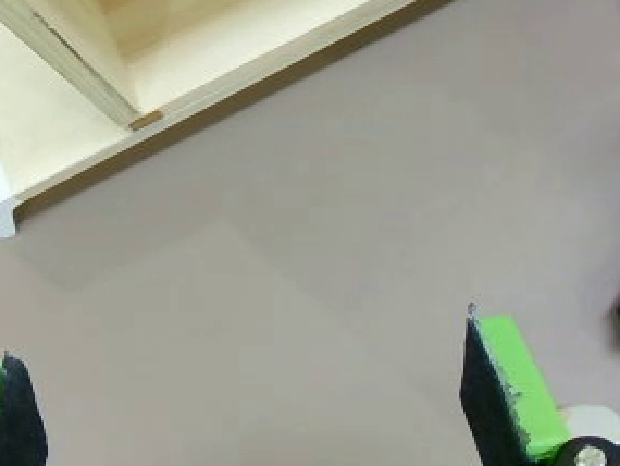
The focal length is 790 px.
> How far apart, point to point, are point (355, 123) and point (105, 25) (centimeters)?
The 3D distance between point (355, 123) and point (105, 25) comes to 17.2 cm.
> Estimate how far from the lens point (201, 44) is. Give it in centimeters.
The camera sees point (201, 44) at a depth of 45.8 cm.
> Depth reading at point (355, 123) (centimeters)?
Point (355, 123) sits 51.0 cm from the camera.
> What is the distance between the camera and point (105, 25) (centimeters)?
The range from the camera to point (105, 25) is 45.2 cm.
